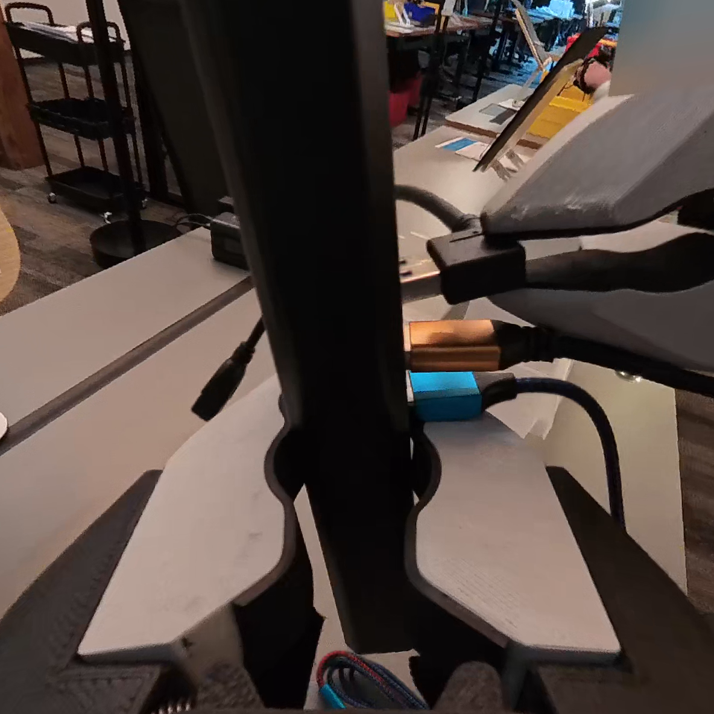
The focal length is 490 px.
> i need the depth for the copper-coloured plug at (456, 345)
Round it.
10 centimeters
> depth from camera for the blue plug at (446, 395)
Round it.
10 centimeters
> So how far away from us is the point at (231, 615) in this picture? Round it.
6 centimeters
> How much is the distance from the black USB plug at (479, 266) to the black USB hub at (296, 183)? Round it.
4 centimeters
> Who's farther from the camera here, the point at (178, 691) or the black USB plug at (479, 266)?
The black USB plug at (479, 266)
> Tell me the distance from the viewpoint to the point at (708, 144). Round it.
8 centimeters
> What's the camera's distance to the black USB hub at (296, 183)? Round it.
7 centimeters
